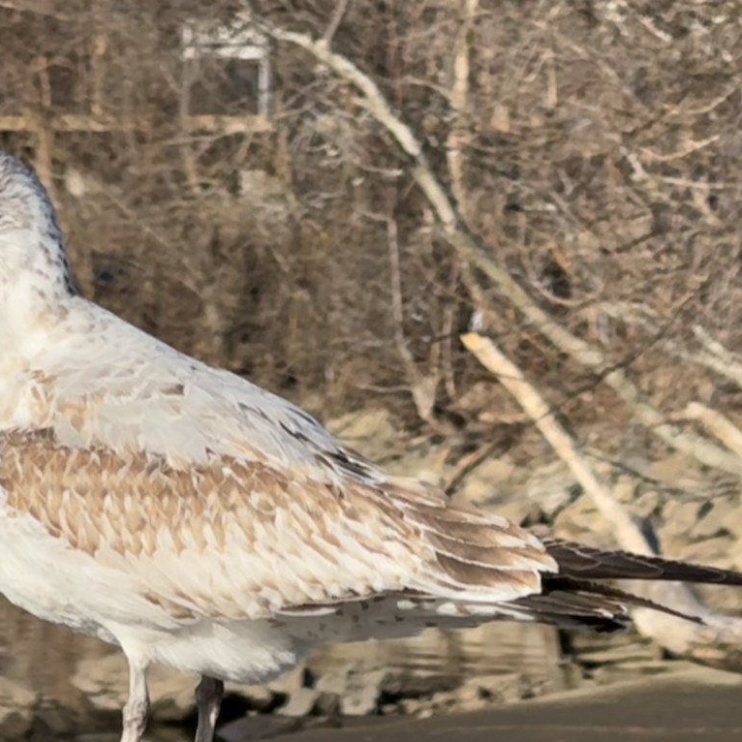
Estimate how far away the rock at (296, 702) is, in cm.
1239.1
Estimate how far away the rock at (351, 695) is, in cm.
1271.1
